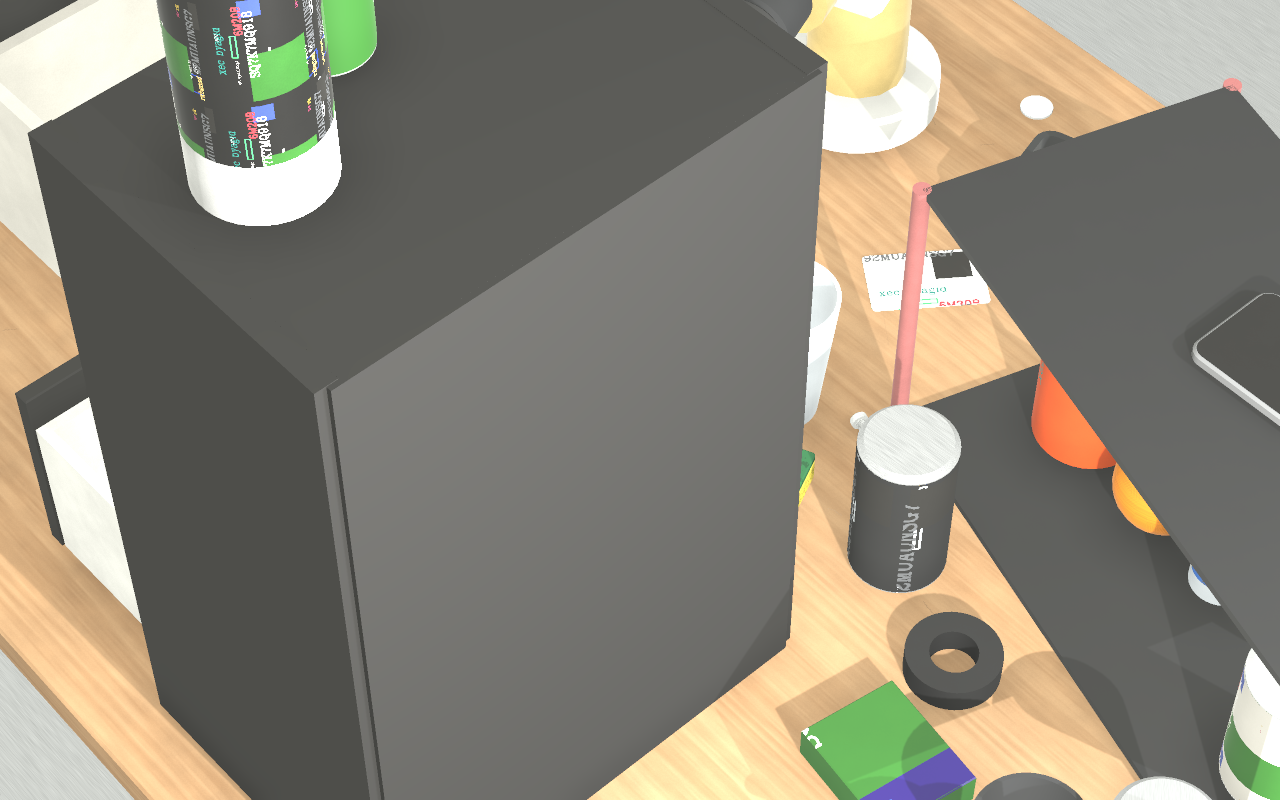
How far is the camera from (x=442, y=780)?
1604 mm

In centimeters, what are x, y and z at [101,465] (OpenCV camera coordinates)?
(-34.9, 4.2, 182.7)

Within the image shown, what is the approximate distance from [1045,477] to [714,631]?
30.0 cm

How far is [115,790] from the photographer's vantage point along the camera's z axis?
9.115ft

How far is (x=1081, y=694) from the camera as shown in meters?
1.80

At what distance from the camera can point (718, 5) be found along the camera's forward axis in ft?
4.84

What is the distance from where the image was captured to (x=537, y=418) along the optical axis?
144.5cm

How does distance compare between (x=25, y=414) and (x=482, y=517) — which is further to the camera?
(x=25, y=414)

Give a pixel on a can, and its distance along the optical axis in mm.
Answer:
[903, 497], 1774 mm

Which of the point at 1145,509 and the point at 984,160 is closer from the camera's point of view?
the point at 1145,509

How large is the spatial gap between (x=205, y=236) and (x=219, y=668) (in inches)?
14.73

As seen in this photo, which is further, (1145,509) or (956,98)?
(956,98)

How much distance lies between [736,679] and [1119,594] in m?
0.26

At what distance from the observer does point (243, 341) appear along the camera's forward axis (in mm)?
1336

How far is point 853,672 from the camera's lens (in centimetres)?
181.4

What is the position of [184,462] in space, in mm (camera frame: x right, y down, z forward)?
(-242, 33, 1501)

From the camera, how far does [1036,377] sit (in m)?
1.97

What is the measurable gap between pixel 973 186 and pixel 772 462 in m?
0.25
